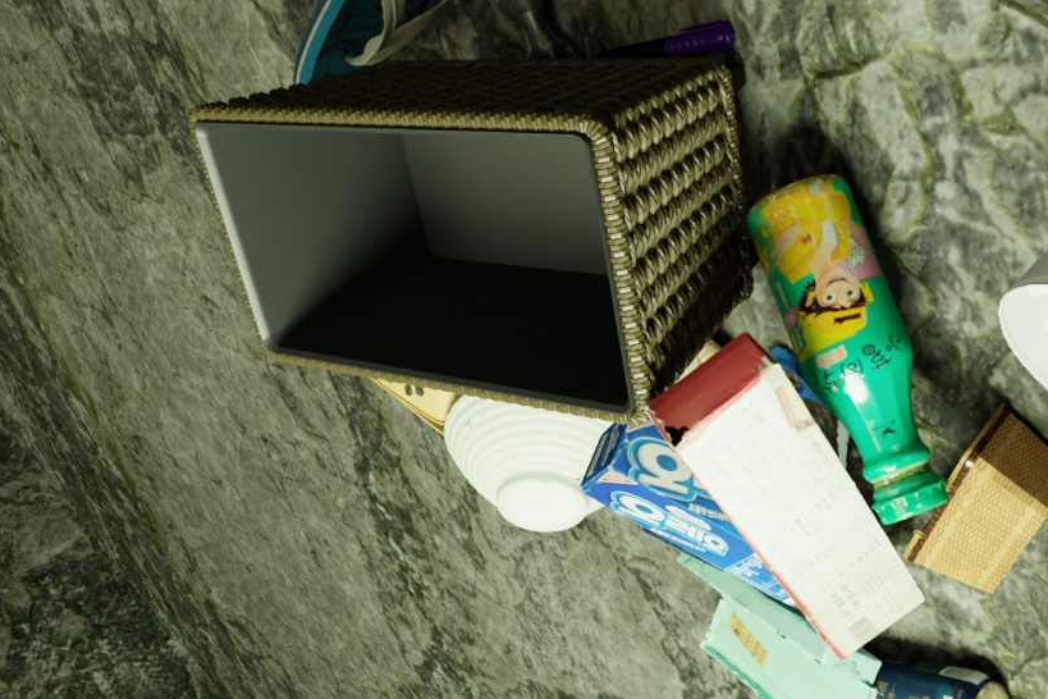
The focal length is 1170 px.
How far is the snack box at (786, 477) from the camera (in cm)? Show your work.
Edges: (693, 367), (882, 633)
True span across the line of sight ≈ 20.0 cm
Span in pixels = √((882 - 693)² + (633 - 367)²) = 326 px
Distance from the camera = focal length × true span / span in pixels = 1170 × 20.0 / 326 = 71.8 cm
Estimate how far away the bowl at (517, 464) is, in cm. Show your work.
Edges: (443, 434), (591, 460)
True span across the line of sight ≈ 12.5 cm
Span in pixels = √((591 - 443)² + (460 - 434)²) = 150 px
Distance from the camera = focal length × true span / span in pixels = 1170 × 12.5 / 150 = 97.5 cm
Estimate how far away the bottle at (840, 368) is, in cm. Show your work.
Edges: (790, 183), (922, 514)
True span across the line of sight ≈ 21.6 cm
Span in pixels = √((922 - 790)² + (514 - 183)²) = 356 px
Distance from the camera = focal length × true span / span in pixels = 1170 × 21.6 / 356 = 71.0 cm
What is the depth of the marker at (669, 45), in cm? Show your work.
Edges: (598, 55), (736, 34)
True span across the line of sight ≈ 9.2 cm
Span in pixels = √((736 - 598)² + (55 - 34)²) = 140 px
Distance from the camera = focal length × true span / span in pixels = 1170 × 9.2 / 140 = 76.9 cm
